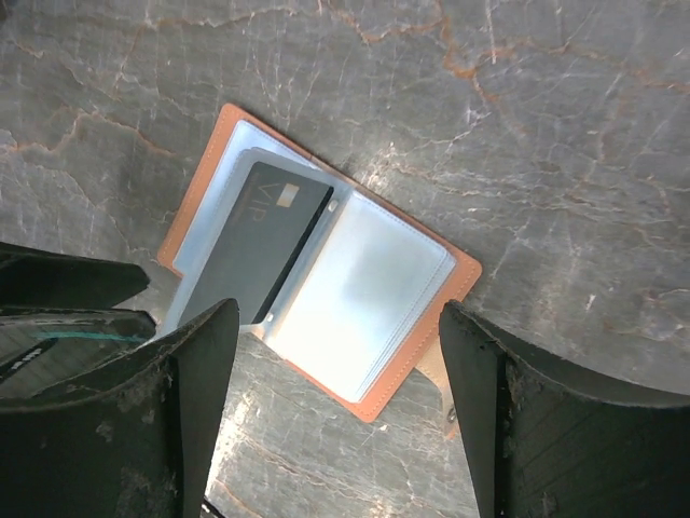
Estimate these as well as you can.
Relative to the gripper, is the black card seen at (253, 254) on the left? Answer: yes
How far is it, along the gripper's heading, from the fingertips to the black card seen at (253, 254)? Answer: 0.048 meters
